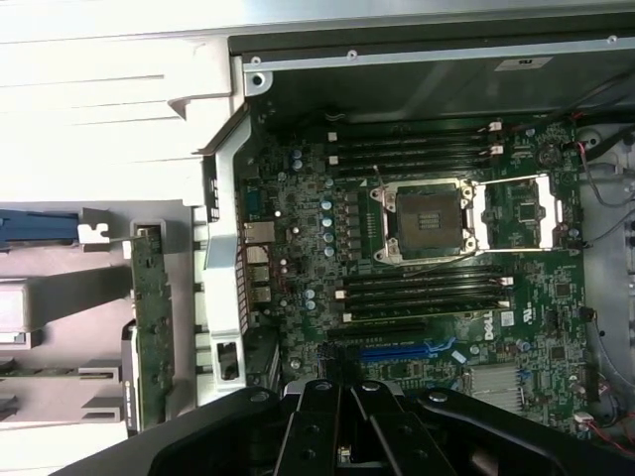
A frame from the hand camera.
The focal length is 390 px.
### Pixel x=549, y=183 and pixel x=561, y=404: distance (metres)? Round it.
About 0.21 m.

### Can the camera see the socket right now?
Yes.

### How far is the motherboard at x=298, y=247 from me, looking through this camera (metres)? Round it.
Approximately 0.35 m.

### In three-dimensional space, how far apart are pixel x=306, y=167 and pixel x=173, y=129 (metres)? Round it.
They're about 0.13 m apart.

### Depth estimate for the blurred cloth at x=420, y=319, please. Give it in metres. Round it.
I can't spot any blurred cloth.

